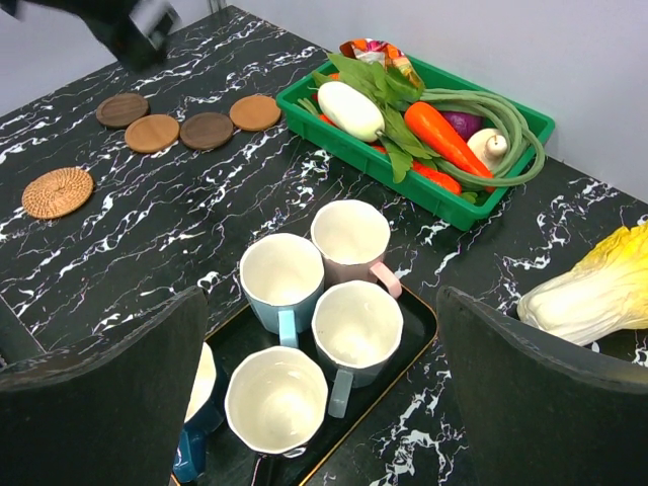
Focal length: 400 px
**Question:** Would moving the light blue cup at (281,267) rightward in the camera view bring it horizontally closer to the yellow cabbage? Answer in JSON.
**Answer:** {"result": "yes"}

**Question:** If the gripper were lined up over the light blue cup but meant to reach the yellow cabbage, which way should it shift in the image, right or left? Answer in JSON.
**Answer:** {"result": "right"}

